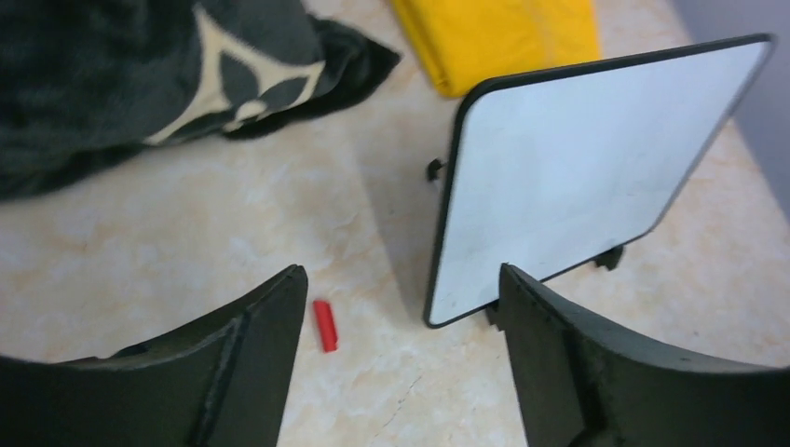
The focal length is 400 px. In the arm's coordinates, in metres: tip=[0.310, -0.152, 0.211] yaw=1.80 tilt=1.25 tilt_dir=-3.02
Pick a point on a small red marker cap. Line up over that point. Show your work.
Small red marker cap: pixel (321, 307)
Spot straight below the gripper: (328, 328)
Gap right in the image ≈ -0.007 m
Gap up in the image ≈ 0.016 m
Image right, in the arm's axes = (cos(yaw), sin(yaw)) = (cos(1.80), sin(1.80)) = (-0.227, 0.974)
Image up, in the arm's axes = (-sin(yaw), cos(yaw)) = (-0.974, -0.227)
Move = gap right * image right + gap up * image up = -0.007 * (-0.227, 0.974) + 0.016 * (-0.974, -0.227) = (-0.014, -0.010) m
New position = tip + move = (0.310, -0.152) + (-0.014, -0.010) = (0.296, -0.162) m
Length of the move = sqrt((-0.014)^2 + (-0.010)^2) = 0.017 m
Lined up to begin with (within 0.02 m)? 0.017 < 0.02, so yes
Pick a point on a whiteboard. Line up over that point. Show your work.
Whiteboard: pixel (582, 139)
Spot straight below the gripper: (328, 328)
Gap right in the image ≈ 0.140 m
Gap up in the image ≈ 0.111 m
Image right, in the arm's axes = (cos(yaw), sin(yaw)) = (cos(1.80), sin(1.80)) = (-0.227, 0.974)
Image up, in the arm's axes = (-sin(yaw), cos(yaw)) = (-0.974, -0.227)
Move = gap right * image right + gap up * image up = 0.140 * (-0.227, 0.974) + 0.111 * (-0.974, -0.227) = (-0.140, 0.111) m
New position = tip + move = (0.310, -0.152) + (-0.140, 0.111) = (0.170, -0.041) m
Length of the move = sqrt((-0.140)^2 + 0.111^2) = 0.179 m
Lined up to begin with (within 0.02 m)? 0.179 >= 0.02, so no
